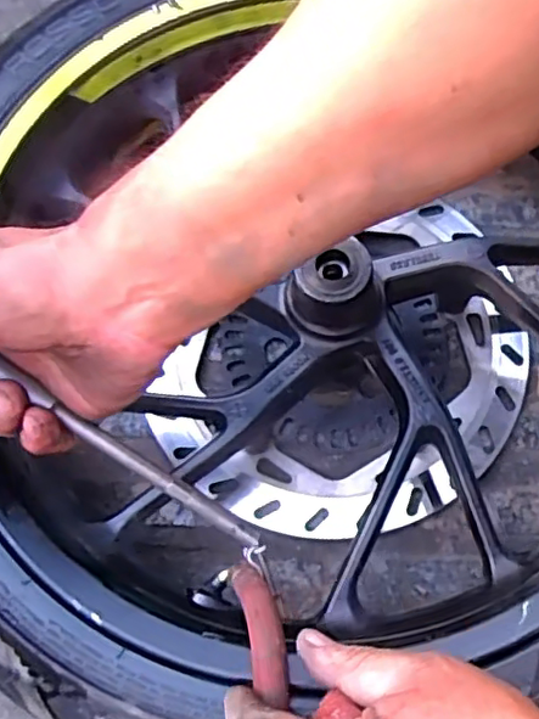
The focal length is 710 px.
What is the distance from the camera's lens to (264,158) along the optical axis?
0.904 feet

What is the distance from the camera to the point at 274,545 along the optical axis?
48.4cm

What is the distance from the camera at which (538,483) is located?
484 millimetres

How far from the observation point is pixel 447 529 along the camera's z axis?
0.48m

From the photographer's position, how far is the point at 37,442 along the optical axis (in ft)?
1.21

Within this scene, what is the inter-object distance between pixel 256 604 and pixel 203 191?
210 millimetres

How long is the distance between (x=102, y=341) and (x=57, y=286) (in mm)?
29

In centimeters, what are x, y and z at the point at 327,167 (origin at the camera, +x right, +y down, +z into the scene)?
(2.4, -7.3, 27.6)

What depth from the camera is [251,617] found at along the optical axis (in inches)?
14.20

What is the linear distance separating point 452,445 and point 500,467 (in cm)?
9.8

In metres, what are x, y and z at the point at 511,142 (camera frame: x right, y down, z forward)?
(0.097, -0.085, 0.274)

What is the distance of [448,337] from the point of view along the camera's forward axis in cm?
52.6

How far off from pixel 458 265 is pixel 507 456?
147 mm

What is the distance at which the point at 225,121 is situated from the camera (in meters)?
0.28

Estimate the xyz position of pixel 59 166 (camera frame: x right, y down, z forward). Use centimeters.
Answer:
(-13.4, -12.6, 50.2)

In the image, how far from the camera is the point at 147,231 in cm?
29.6
